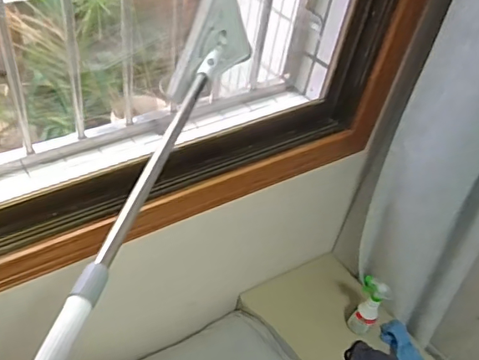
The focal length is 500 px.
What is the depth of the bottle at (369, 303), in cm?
146.0
